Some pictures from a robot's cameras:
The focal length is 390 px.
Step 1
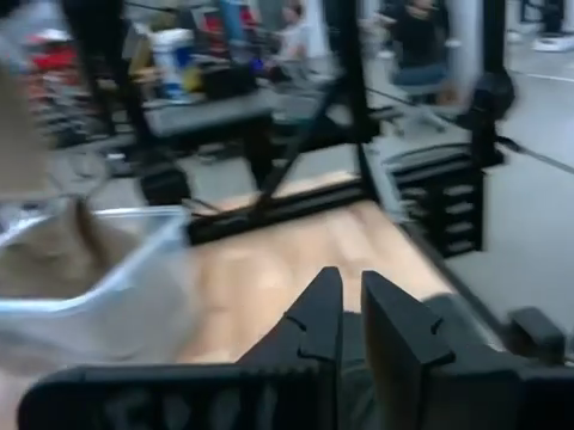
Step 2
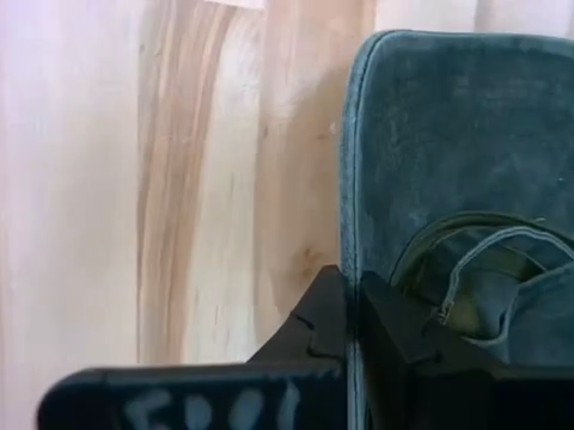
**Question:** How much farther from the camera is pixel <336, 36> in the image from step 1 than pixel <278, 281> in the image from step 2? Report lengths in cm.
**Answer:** 44.9

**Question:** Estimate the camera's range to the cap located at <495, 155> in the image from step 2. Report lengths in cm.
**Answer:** 16.6

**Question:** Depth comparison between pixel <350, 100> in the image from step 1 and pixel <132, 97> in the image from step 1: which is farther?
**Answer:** pixel <350, 100> in the image from step 1

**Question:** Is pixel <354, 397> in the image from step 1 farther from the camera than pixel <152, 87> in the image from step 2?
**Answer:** yes

